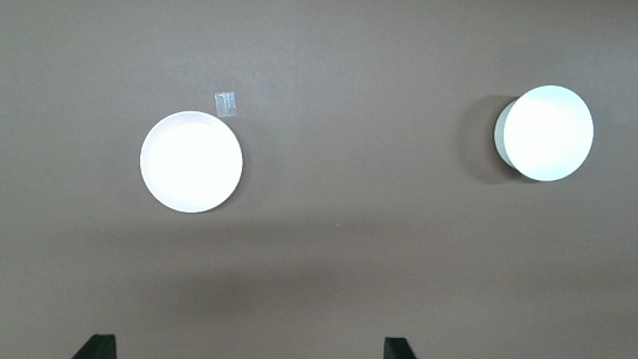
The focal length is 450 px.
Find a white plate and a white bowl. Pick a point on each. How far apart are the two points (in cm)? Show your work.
White plate: pixel (192, 161), depth ≈ 56.7 cm
White bowl: pixel (545, 133), depth ≈ 57.6 cm
Difference across the image ≈ 45.1 cm
Depth difference = 57.6 − 56.7 = 0.9 cm
Distance = √(difference across the image² + depth difference²) = √(45.1² + 0.9²) = 45.1 cm
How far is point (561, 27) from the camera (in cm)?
58.9
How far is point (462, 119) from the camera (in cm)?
59.0
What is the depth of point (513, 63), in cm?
58.9
